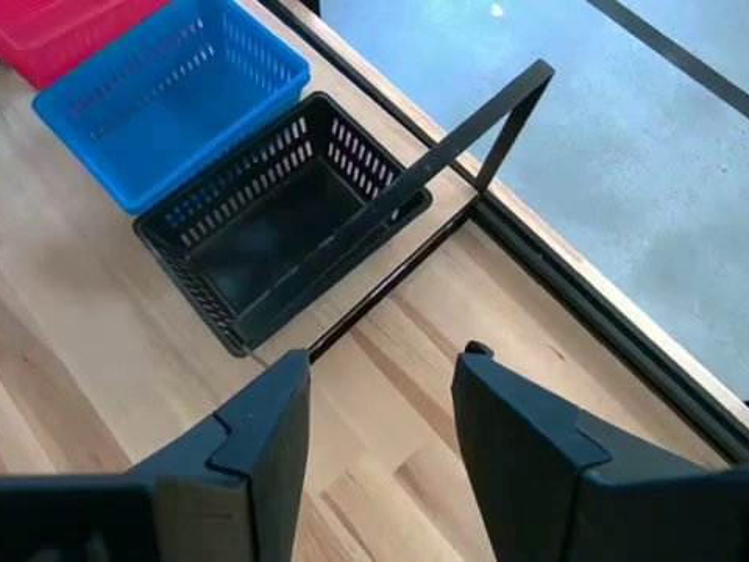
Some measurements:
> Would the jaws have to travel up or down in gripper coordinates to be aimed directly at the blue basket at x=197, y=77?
up
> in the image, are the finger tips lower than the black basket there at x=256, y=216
yes
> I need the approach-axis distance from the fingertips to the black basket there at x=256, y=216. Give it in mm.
about 272 mm
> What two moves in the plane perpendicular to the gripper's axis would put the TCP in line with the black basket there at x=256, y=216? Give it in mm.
left by 72 mm and down by 30 mm
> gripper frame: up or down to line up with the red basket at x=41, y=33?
up
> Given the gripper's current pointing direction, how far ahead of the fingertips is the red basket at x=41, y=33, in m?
about 0.31 m
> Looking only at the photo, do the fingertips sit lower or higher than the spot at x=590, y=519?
higher
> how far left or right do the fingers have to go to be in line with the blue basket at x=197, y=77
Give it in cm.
left by 13 cm
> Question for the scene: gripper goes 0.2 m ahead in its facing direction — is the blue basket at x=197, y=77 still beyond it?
yes
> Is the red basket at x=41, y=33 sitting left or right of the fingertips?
left
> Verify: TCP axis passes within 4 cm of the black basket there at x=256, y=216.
no
